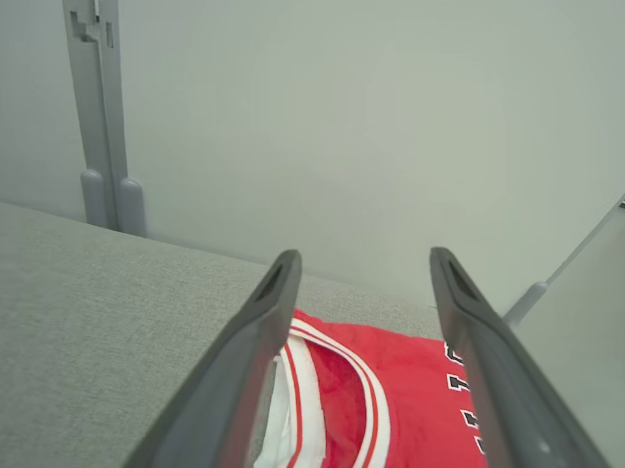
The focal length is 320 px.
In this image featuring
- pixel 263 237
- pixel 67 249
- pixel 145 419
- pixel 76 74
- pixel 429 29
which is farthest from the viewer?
pixel 263 237

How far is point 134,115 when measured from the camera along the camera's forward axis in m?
0.576

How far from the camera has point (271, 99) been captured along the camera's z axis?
545 millimetres

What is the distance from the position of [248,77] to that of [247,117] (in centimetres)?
6.7

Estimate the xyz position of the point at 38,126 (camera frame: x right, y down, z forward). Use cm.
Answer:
(-47.7, -18.8, 59.7)

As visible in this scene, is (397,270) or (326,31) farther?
(397,270)

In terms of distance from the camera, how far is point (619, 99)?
44.8 cm

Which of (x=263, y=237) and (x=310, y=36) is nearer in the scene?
(x=310, y=36)

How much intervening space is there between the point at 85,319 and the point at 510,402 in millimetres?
302

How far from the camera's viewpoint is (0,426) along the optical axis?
0.199 metres

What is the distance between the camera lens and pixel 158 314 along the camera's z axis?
28.9cm

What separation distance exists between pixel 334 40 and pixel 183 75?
245mm

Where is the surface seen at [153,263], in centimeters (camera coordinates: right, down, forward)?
(-15.7, 2.9, 33.9)

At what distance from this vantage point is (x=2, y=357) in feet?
0.754

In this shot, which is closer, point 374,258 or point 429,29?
point 429,29

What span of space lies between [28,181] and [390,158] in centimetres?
69.9

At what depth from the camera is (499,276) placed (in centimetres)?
75.2

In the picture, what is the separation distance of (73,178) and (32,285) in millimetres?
465

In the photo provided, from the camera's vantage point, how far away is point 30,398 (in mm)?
215

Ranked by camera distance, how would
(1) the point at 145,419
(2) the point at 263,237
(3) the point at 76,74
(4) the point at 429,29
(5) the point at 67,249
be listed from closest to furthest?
(1) the point at 145,419 → (5) the point at 67,249 → (4) the point at 429,29 → (3) the point at 76,74 → (2) the point at 263,237

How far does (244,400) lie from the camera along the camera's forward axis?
68mm

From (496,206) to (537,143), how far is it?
5.98 inches

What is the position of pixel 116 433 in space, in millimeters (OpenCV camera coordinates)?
(-123, 126, 212)
